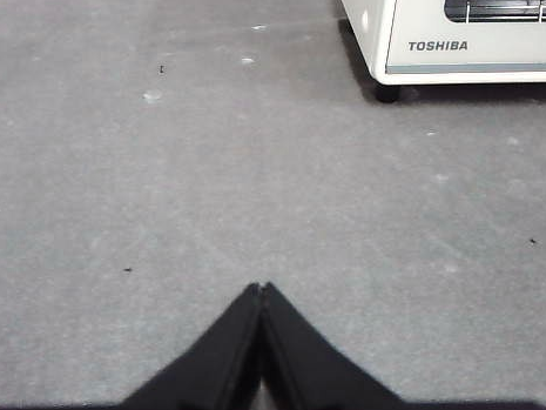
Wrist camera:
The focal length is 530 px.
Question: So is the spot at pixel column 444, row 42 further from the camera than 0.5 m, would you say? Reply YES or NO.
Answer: NO

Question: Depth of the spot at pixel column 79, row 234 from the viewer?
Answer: approximately 29.4 cm

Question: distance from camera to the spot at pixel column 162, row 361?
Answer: approximately 23.2 cm

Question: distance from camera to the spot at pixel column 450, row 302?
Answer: approximately 26.0 cm

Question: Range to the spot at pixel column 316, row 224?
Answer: approximately 30.3 cm

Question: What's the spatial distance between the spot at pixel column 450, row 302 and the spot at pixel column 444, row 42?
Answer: approximately 19.6 cm

